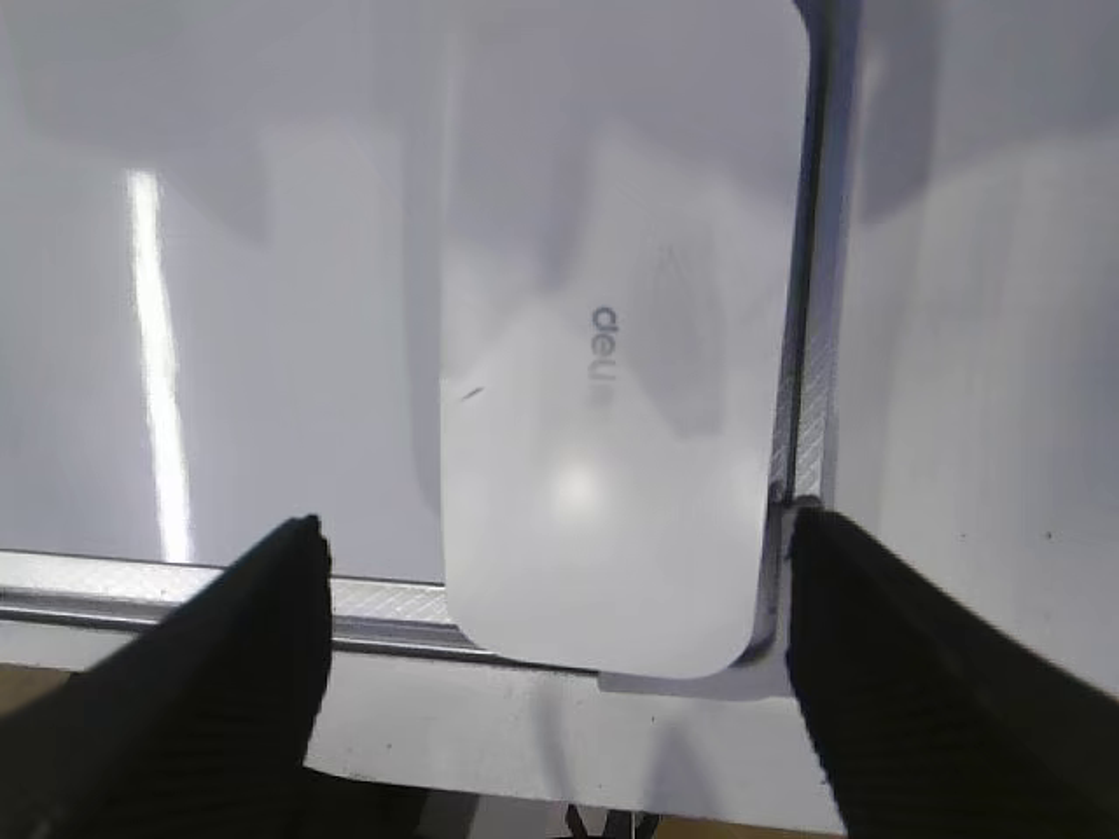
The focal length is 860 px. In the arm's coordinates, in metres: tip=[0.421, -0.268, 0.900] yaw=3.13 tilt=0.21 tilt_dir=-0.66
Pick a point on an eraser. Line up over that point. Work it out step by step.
Eraser: pixel (612, 334)
Spot straight below the gripper: (589, 458)
Gap right in the picture ≈ 0.004 m
Gap up in the picture ≈ 0.024 m
Picture right, in the arm's axes = (cos(yaw), sin(yaw)) = (cos(3.13), sin(3.13)) = (-1.000, 0.012)
Picture up, in the arm's axes = (-sin(yaw), cos(yaw)) = (-0.012, -1.000)
Move = gap right * picture right + gap up * picture up = 0.004 * (-1.000, 0.012) + 0.024 * (-0.012, -1.000) = (-0.004, -0.024) m
Goal = tip + move = (0.421, -0.268) + (-0.004, -0.024) = (0.417, -0.292) m
Distance to move = sqrt((-0.004)^2 + (-0.024)^2) = 0.024 m
Lined up already (within 0.02 m)? 0.024 >= 0.02, so no
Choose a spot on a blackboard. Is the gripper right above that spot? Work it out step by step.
Blackboard: pixel (229, 263)
Spot straight below the gripper: (589, 458)
Gap right in the picture ≈ -0.089 m
Gap up in the picture ≈ 0.029 m
Picture right, in the arm's axes = (cos(yaw), sin(yaw)) = (cos(3.13), sin(3.13)) = (-1.000, 0.012)
Picture up, in the arm's axes = (-sin(yaw), cos(yaw)) = (-0.012, -1.000)
Move = gap right * picture right + gap up * picture up = -0.089 * (-1.000, 0.012) + 0.029 * (-0.012, -1.000) = (0.089, -0.030) m
Goal = tip + move = (0.421, -0.268) + (0.089, -0.030) = (0.510, -0.298) m
Distance to move = sqrt(0.089^2 + (-0.030)^2) = 0.094 m
Lined up (within 0.02 m)? 0.094 >= 0.02, so no
